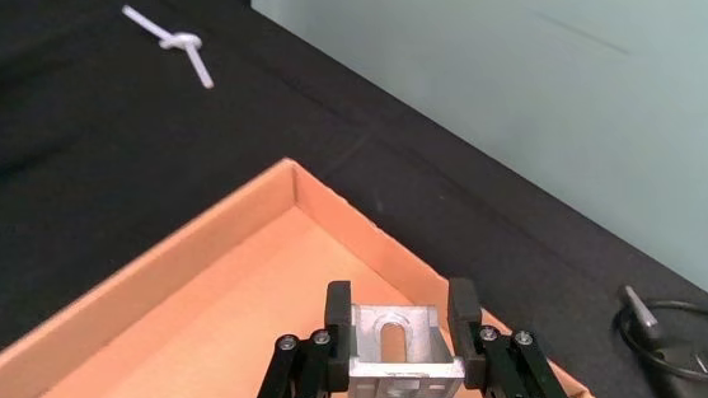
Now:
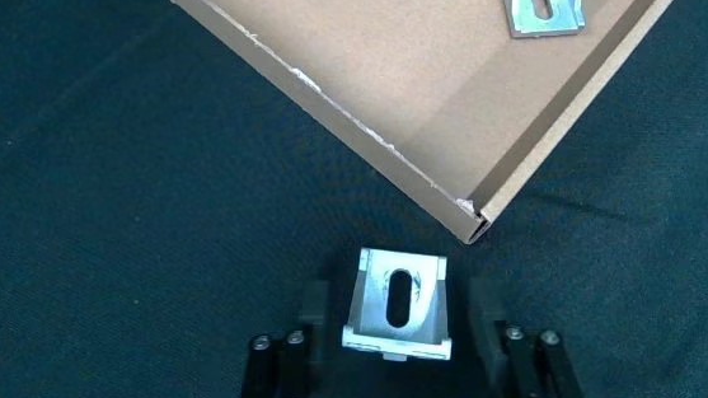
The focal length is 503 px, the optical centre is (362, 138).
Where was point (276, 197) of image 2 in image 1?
out of view
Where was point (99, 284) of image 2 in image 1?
out of view
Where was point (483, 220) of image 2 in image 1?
out of view
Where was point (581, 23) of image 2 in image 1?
out of view
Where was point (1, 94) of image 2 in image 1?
out of view
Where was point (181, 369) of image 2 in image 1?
out of view
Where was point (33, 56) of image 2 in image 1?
out of view
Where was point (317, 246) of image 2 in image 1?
out of view
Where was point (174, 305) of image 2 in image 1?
out of view
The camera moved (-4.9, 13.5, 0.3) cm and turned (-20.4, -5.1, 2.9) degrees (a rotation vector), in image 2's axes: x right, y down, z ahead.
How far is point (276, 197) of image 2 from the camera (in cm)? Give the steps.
Match in image 1: out of view, so can't triangulate
Depth ≈ 22.0 cm
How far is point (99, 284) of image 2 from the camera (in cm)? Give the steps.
Match in image 1: out of view, so can't triangulate
Depth ≈ 20.7 cm
